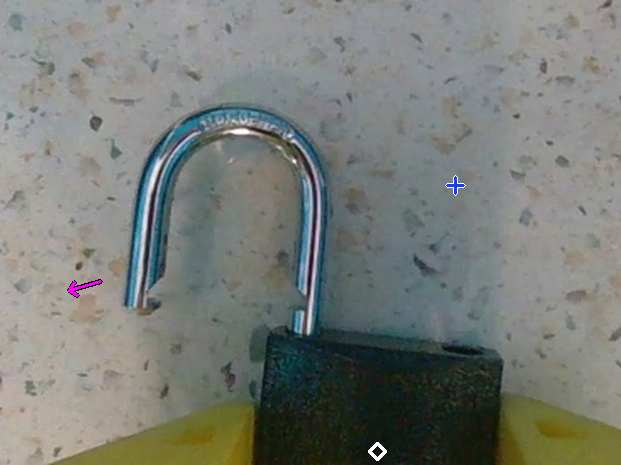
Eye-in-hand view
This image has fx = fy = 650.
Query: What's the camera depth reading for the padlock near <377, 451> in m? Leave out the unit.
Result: 0.085
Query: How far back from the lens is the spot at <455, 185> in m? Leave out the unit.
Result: 0.096
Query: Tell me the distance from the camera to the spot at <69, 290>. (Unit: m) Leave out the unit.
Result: 0.101
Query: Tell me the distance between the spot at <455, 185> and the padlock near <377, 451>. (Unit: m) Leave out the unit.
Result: 0.039
